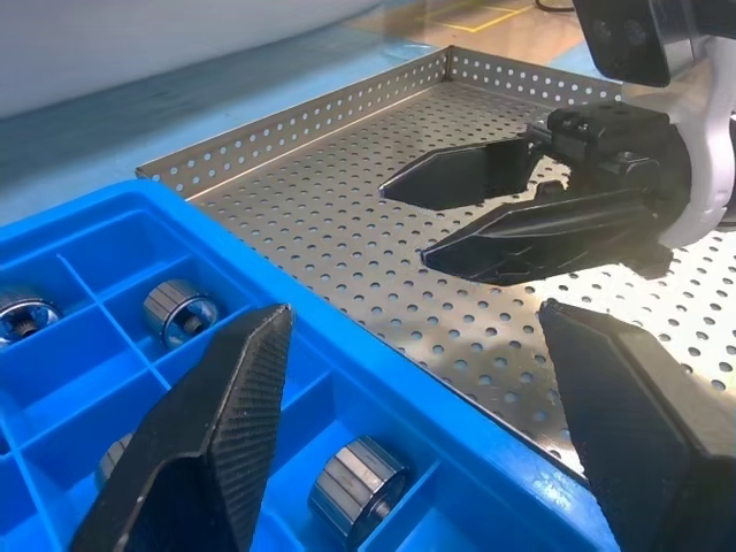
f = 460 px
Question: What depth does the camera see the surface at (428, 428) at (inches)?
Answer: It's about 6.0 inches away.

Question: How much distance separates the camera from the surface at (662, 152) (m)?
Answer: Somewhere near 0.168 metres.

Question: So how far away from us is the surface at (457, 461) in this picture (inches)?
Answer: Its depth is about 5.9 inches.

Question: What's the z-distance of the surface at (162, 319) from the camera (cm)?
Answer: That's 22.2 centimetres.

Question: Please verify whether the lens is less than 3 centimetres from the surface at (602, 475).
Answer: no

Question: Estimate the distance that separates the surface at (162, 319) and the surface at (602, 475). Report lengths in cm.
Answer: approx 20.2 centimetres

